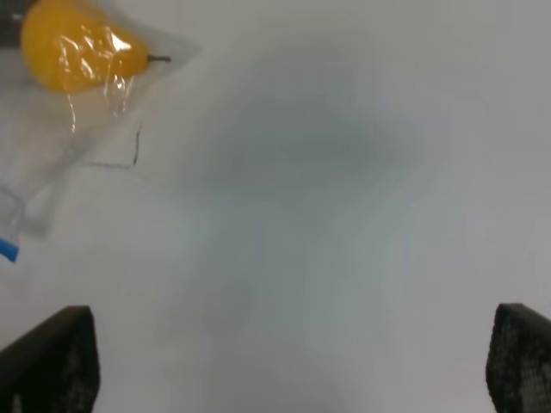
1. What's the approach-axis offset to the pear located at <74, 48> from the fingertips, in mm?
around 334 mm
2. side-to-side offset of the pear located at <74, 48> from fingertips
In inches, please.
5.9 in left
